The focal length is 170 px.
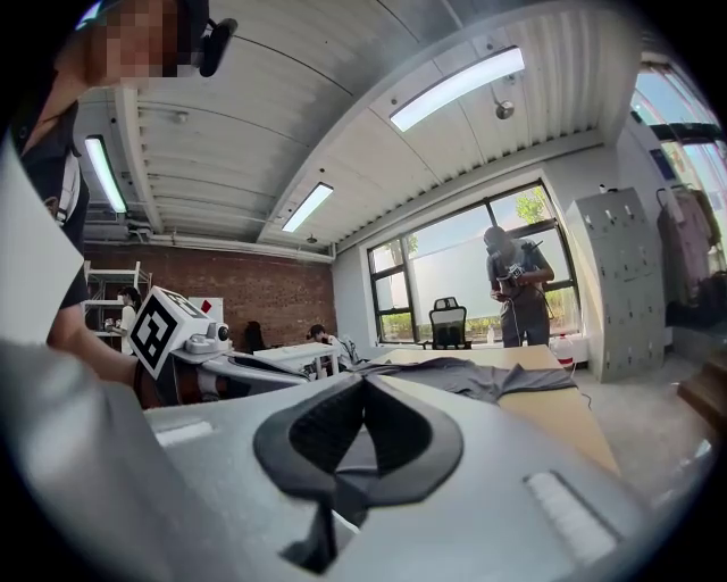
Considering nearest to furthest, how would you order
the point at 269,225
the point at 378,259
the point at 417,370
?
1. the point at 417,370
2. the point at 269,225
3. the point at 378,259

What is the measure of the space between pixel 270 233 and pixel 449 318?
3547 millimetres

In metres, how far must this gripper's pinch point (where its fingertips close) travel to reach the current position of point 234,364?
0.14

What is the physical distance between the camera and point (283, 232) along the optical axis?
319.2 centimetres

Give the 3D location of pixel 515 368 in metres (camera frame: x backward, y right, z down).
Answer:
(-0.483, 0.558, 0.290)

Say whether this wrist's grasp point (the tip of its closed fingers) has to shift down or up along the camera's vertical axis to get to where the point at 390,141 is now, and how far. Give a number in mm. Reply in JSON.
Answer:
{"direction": "up", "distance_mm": 1744}

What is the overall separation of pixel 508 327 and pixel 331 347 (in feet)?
5.51

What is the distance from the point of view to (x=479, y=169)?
6.211 feet

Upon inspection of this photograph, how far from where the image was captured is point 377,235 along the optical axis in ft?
11.15

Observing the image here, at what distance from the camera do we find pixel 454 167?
1962 mm

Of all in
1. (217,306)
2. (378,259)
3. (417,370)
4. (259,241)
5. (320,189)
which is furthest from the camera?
(378,259)

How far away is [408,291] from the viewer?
3182 mm

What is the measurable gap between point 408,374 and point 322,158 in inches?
89.82

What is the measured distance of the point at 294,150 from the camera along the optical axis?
4.871 feet

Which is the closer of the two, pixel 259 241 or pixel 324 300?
pixel 259 241

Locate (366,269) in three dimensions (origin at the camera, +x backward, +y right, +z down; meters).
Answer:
(-3.802, 0.022, -0.472)

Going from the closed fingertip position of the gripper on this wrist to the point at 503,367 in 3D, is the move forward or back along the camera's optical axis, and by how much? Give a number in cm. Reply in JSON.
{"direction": "forward", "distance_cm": 46.2}

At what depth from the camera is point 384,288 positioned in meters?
3.66

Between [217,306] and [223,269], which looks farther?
[223,269]

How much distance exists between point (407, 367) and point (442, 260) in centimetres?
249.1

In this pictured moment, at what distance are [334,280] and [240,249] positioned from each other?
229.2 cm

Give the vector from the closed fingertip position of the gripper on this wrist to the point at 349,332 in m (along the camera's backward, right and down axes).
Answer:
(-3.821, -0.368, 0.917)

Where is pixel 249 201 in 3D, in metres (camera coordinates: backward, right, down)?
(-2.111, -1.742, -1.343)

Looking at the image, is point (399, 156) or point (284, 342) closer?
point (399, 156)

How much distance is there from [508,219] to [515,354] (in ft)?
7.75

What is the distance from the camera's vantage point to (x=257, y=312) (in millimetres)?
3012

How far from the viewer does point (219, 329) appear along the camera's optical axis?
16.7 centimetres
